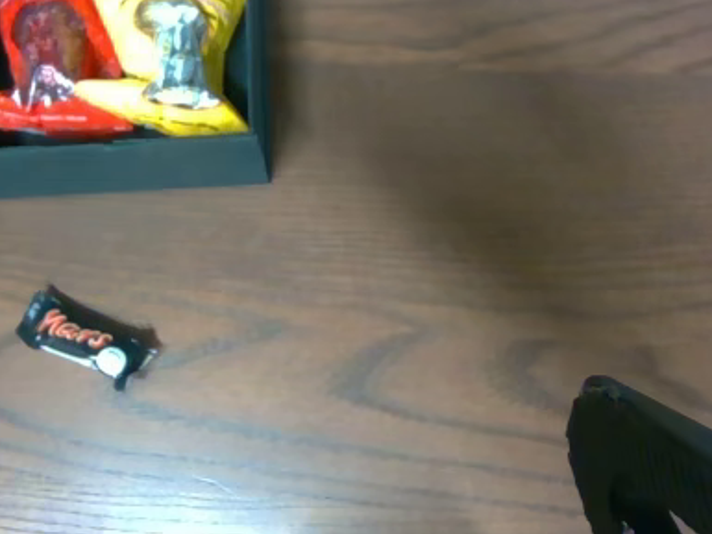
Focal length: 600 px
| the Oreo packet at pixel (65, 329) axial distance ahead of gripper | 22.0 centimeters. |
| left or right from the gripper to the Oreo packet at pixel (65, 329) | Left. |
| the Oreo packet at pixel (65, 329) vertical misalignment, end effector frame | 14.3 centimeters down. |
